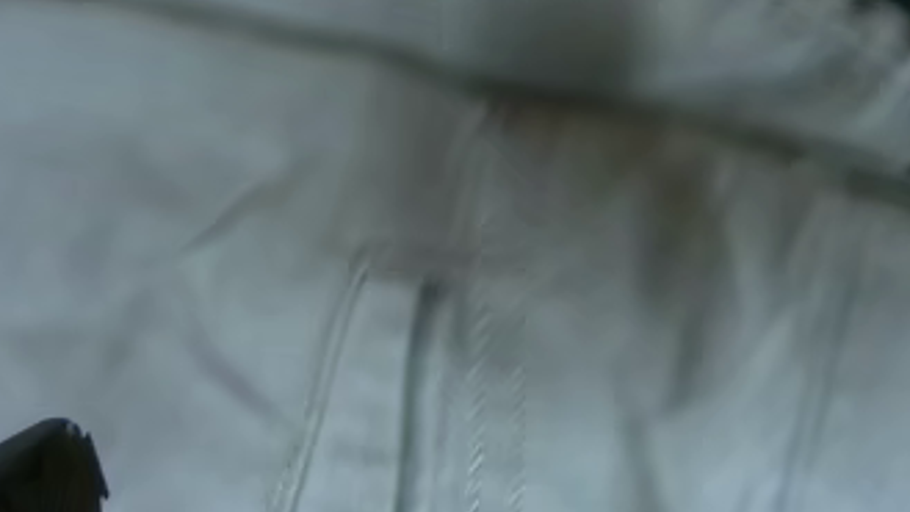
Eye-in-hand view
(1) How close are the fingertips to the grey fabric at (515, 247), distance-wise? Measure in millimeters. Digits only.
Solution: 61
